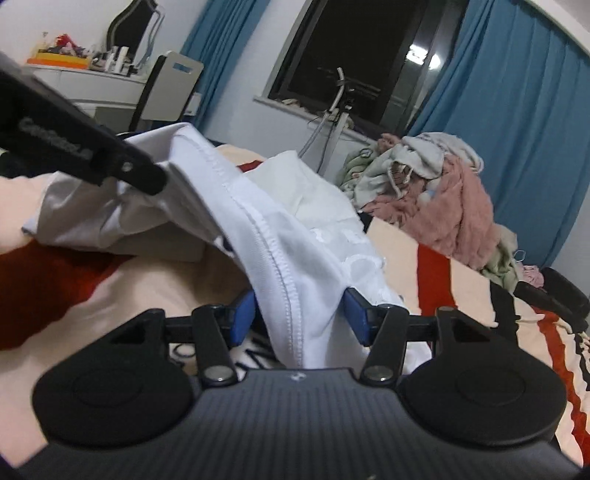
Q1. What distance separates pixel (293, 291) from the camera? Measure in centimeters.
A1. 13.0cm

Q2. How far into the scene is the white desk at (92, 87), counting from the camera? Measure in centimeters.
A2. 77.7cm

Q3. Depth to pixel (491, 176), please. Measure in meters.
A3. 1.361m

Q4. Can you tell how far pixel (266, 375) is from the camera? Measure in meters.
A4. 0.056m

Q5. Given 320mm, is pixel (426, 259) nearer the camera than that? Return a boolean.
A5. false

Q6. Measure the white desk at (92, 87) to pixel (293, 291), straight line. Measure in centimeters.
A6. 124.1cm

